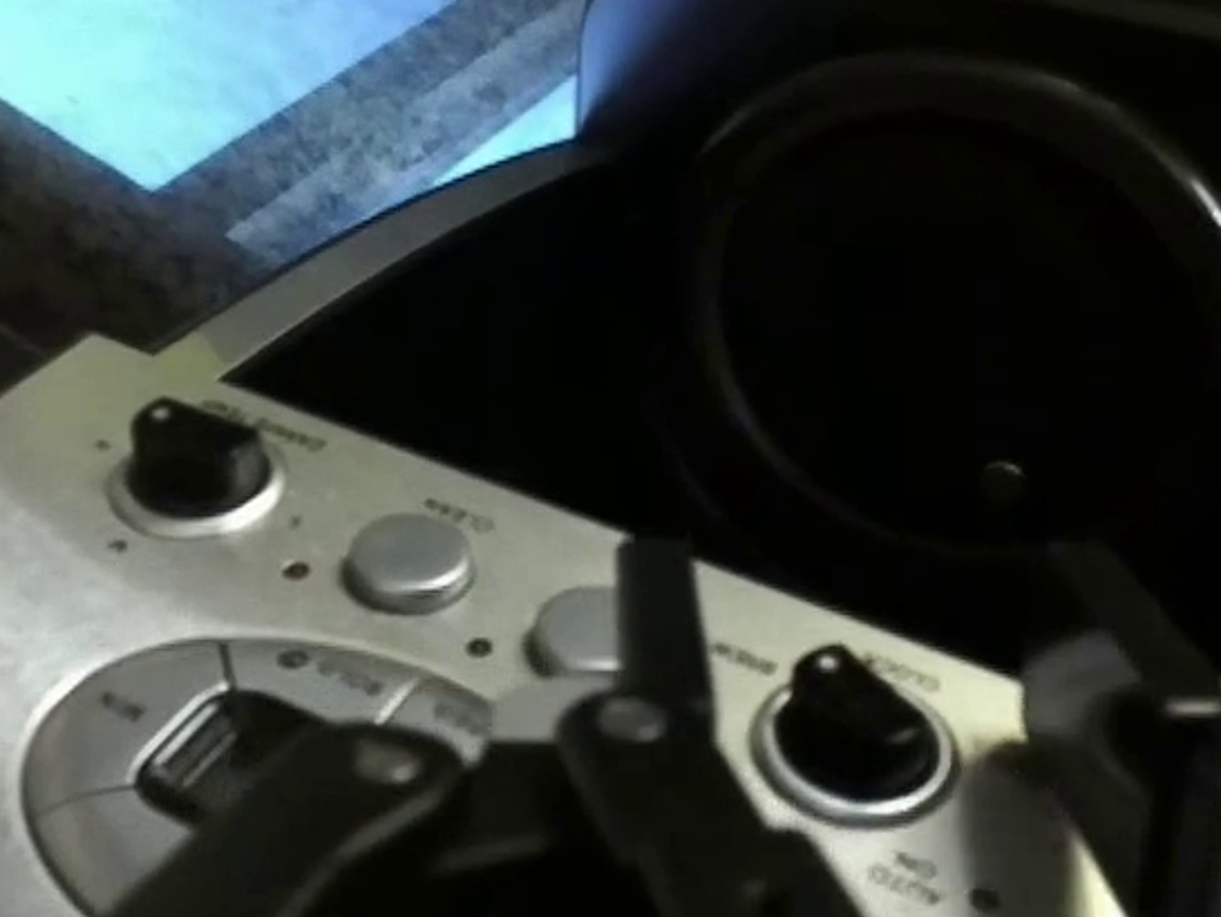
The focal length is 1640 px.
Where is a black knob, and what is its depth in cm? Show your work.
Pixel: (202, 468)
Edges: (130, 447), (265, 486)
Span in the image = sqrt((265 - 130)^2 + (486 - 447)^2) = 141 px
Physical span ≈ 1.7 cm
Depth = focal length * physical span / span in the image = 1640 * 1.7 / 141 = 19.8 cm
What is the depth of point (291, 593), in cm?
18.4
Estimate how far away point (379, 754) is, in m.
0.119
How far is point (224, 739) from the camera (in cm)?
16.8
